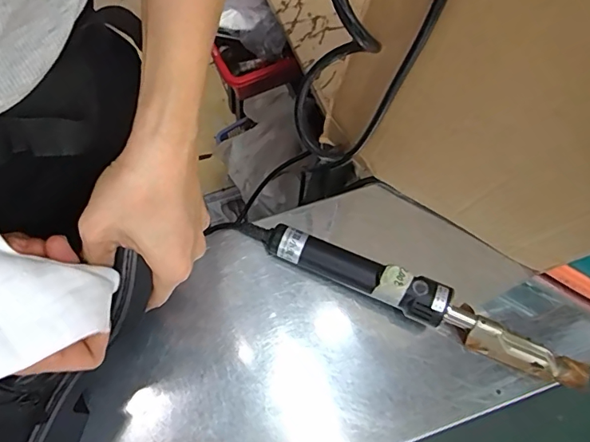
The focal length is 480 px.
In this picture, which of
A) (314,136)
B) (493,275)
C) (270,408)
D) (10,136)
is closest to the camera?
(10,136)

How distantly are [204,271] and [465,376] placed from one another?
0.822ft

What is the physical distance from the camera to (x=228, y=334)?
0.428 m

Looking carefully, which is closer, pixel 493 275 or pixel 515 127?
pixel 515 127

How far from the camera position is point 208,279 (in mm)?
439

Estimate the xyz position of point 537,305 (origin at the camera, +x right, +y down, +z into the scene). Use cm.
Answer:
(28.4, 9.9, 58.7)

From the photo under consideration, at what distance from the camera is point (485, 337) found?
1.387ft

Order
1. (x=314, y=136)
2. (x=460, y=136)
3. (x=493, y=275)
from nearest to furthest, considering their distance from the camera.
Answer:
(x=460, y=136), (x=493, y=275), (x=314, y=136)

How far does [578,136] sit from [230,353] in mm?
310

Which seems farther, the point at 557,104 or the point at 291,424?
the point at 291,424

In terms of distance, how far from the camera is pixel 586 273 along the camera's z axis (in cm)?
45.5

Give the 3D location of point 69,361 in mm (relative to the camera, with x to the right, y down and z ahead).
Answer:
(-129, 80, 266)

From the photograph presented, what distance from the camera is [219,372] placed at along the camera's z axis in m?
0.416

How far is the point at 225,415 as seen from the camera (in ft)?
1.327

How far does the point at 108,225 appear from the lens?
0.255 metres

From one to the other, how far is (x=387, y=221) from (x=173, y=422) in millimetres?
287

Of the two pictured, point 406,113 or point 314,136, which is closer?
point 406,113

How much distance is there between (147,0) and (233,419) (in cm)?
32.5

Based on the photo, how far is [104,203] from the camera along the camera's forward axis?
10.01 inches

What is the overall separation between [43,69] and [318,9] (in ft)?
1.538

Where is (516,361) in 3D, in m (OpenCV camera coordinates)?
(0.189, 0.120, 0.427)

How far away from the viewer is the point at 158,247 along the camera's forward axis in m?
0.266

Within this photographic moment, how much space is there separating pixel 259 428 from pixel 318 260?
0.152 metres
